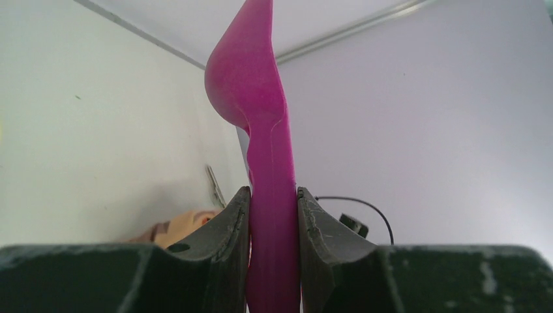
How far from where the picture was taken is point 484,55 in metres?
0.778

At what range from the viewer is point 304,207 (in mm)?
110

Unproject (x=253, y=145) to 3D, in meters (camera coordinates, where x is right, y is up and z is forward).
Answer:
(-0.012, 0.006, 0.134)

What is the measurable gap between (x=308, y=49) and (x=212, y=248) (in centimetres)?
93.3

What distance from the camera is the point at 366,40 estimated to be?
87.5cm

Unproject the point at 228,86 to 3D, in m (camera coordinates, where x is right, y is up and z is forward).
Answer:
(-0.026, 0.038, 0.148)

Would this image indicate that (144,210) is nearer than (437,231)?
Yes

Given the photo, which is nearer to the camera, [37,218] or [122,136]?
[37,218]

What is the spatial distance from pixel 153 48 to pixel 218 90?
59.9cm

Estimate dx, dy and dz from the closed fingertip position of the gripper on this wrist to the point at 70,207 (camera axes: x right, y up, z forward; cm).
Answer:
(-28.3, -5.1, 23.1)

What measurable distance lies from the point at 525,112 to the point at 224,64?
36.24 inches

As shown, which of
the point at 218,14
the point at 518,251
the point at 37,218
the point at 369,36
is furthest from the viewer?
the point at 369,36

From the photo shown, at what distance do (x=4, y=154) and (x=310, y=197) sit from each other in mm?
394

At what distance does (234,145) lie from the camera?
0.906 m

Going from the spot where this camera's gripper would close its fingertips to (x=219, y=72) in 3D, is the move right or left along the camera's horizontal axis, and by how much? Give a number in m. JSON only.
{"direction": "left", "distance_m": 0.030}

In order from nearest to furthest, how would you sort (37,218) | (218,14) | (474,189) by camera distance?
(37,218)
(218,14)
(474,189)

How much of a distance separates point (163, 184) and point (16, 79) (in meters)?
0.274

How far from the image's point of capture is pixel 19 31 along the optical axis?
381 millimetres

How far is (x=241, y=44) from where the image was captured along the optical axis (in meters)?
0.153

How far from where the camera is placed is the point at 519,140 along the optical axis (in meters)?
0.753

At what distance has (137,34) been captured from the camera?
1.987 feet

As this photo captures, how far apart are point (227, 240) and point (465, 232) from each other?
92.2 centimetres

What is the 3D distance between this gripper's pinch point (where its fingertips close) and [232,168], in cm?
71.7

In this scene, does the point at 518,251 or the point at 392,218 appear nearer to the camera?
the point at 518,251

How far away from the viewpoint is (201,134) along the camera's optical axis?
74.1cm

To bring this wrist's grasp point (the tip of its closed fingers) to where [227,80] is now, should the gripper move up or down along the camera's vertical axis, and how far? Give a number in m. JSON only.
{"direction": "up", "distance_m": 0.059}

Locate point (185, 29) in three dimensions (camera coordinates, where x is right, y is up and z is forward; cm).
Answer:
(-22.2, 30.8, 67.0)
